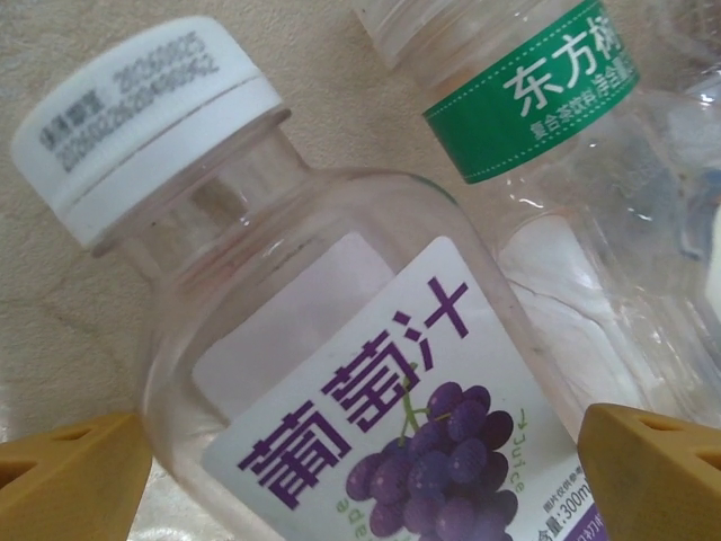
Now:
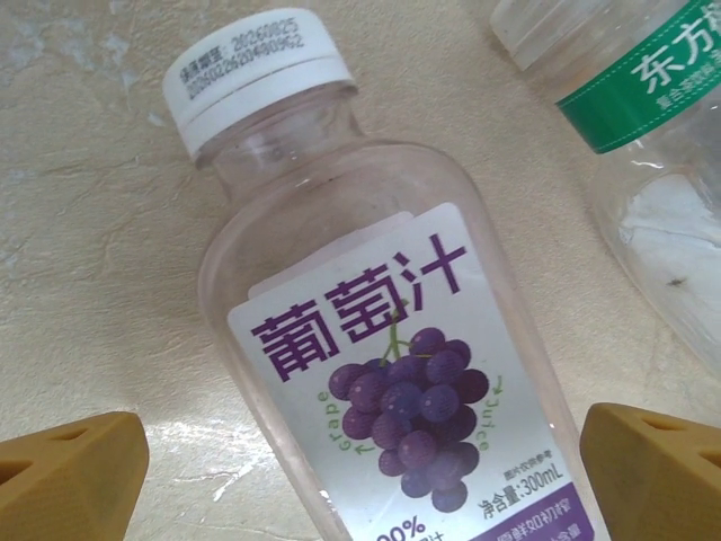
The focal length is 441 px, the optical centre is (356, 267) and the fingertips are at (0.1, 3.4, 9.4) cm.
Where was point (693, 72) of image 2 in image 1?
[572, 98]
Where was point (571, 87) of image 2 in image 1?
[440, 94]
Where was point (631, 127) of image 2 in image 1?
[501, 157]
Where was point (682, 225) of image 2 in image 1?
[546, 286]
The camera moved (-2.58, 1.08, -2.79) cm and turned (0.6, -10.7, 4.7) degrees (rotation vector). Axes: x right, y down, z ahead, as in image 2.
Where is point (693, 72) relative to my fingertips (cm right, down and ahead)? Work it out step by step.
In image 1: (572, 98)
Lens distortion: small, but there's too little parallax to triangulate reliably
Depth ≈ 9.8 cm
Right of the camera ≈ 7.6 cm
Down from the camera ≈ -4.4 cm
Offset = (right, down, depth) - fingertips = (7.6, -4.4, 9.8) - (0.1, 3.4, 9.4) = (7.5, -7.8, 0.4) cm
Would closing now pinch that exact spot? no
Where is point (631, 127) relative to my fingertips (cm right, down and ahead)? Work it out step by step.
In image 1: (501, 157)
Lens distortion: too large to triangulate
Depth ≈ 10.6 cm
Right of the camera = (x - centre x) * depth / focal length = (631 - 356) * 10.6 / 441 = 6.6 cm
Down from the camera = (y - centre y) * depth / focal length = (127 - 267) * 10.6 / 441 = -3.4 cm
Offset = (right, down, depth) - fingertips = (6.6, -3.4, 10.6) - (0.1, 3.4, 9.4) = (6.5, -6.8, 1.2) cm
Would closing now pinch that exact spot? no
